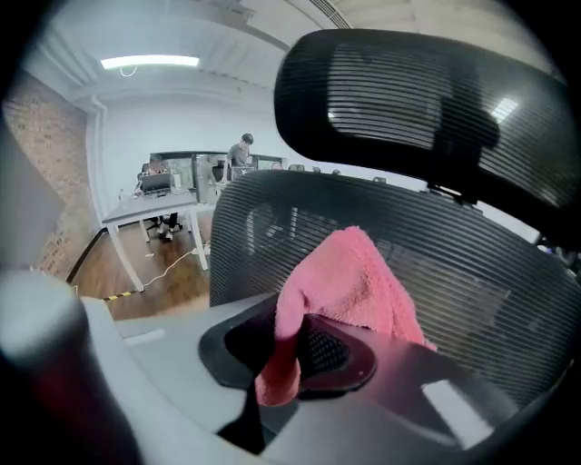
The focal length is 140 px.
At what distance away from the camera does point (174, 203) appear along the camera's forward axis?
93.2 centimetres

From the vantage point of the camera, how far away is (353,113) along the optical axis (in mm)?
83

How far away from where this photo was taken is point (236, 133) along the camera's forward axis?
2.726m

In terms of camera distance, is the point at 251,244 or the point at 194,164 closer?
the point at 251,244

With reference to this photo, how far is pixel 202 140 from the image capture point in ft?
7.687

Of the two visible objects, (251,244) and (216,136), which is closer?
(251,244)

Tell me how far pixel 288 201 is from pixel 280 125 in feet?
0.227

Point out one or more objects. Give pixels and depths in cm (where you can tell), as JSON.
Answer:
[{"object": "pink cloth", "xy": [349, 281], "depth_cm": 8.4}, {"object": "headrest", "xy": [409, 99]}]

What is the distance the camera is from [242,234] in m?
0.143

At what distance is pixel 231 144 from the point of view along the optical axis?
9.181 feet

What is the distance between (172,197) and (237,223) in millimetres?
1490

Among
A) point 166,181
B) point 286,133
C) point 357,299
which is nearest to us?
point 357,299

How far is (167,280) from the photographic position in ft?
3.500

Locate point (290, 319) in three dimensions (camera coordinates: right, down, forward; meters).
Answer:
(-0.001, 0.062, 0.083)

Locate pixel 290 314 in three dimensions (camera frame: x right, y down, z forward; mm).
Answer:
(0, 58, 84)

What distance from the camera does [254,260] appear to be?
135 mm

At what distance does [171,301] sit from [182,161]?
2.831 m

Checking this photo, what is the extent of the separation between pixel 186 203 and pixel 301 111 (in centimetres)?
126.2
